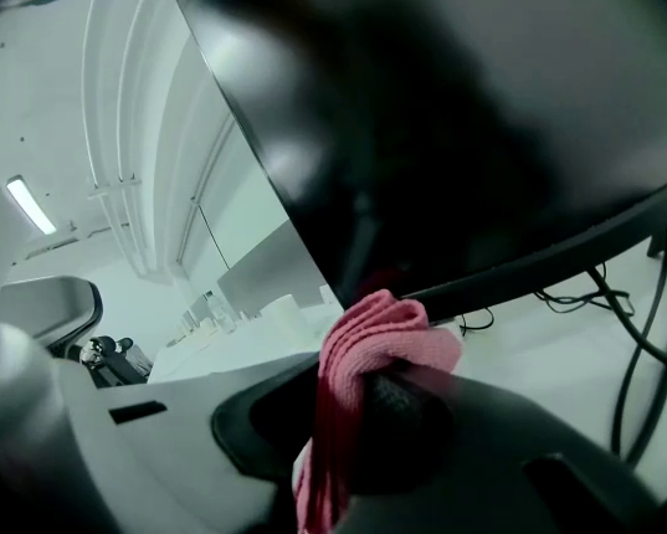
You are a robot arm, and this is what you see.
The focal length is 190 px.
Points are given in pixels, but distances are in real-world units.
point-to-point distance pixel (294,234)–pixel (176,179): 123.7 cm
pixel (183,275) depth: 256.8 cm
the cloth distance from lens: 8.1 cm
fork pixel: not in frame
